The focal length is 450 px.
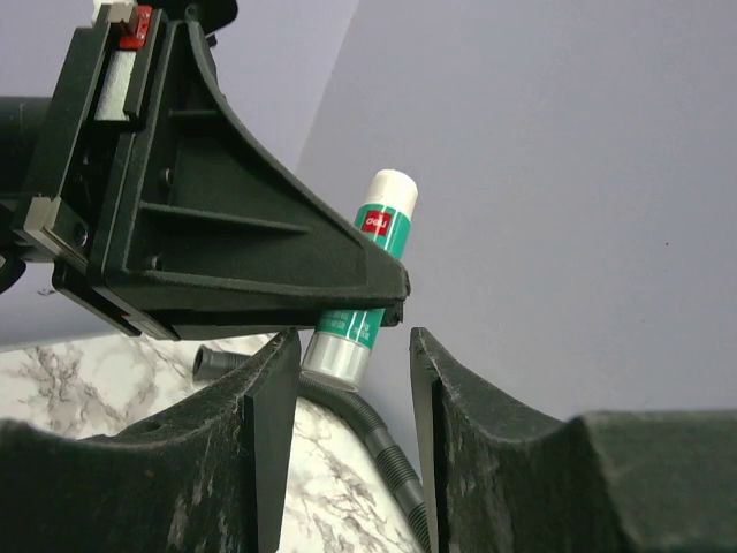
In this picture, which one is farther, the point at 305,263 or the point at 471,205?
the point at 471,205

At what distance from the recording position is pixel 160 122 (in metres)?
0.138

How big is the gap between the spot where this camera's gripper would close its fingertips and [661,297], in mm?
505

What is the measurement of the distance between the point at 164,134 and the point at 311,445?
62.6 centimetres

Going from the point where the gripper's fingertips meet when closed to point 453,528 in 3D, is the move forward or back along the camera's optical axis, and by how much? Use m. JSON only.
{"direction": "back", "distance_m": 0.082}

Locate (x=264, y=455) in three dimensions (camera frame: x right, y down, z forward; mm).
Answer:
(-22, 36, 91)

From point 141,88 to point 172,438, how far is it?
119mm

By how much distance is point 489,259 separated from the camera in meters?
0.638

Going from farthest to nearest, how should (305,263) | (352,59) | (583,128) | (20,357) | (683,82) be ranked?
1. (352,59)
2. (20,357)
3. (583,128)
4. (683,82)
5. (305,263)

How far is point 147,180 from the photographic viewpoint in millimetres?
130

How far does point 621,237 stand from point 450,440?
56.3 cm

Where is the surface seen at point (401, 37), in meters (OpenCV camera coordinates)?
(0.045, -0.372, 0.689)

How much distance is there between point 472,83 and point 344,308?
0.585m

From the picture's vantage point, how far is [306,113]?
0.781 meters

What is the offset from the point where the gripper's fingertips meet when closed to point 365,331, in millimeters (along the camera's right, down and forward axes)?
(4, -4, -10)

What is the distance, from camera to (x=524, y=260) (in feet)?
1.999

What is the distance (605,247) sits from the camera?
0.550 metres

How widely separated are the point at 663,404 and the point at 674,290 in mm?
136

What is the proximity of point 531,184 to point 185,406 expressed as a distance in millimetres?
585

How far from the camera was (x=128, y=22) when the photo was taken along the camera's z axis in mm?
143

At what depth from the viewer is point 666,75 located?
497 mm

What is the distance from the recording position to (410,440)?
74.0 cm

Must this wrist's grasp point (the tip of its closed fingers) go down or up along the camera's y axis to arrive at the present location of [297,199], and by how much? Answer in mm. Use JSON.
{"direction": "up", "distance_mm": 45}

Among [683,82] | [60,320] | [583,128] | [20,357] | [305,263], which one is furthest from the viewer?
[60,320]

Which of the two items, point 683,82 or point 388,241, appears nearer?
point 388,241

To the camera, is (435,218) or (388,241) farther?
(435,218)

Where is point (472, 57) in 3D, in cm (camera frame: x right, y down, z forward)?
(14.0, -31.0, 62.5)
